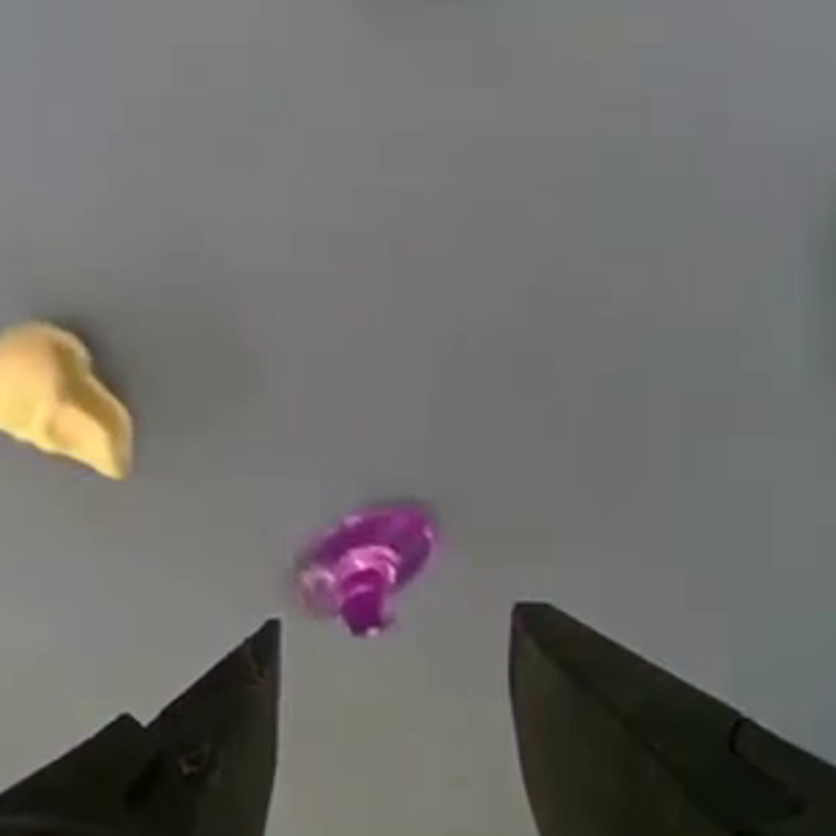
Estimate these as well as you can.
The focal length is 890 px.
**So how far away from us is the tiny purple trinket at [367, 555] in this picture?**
13.5 centimeters from the camera.

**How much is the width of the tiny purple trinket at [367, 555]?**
1.5 centimeters or so.

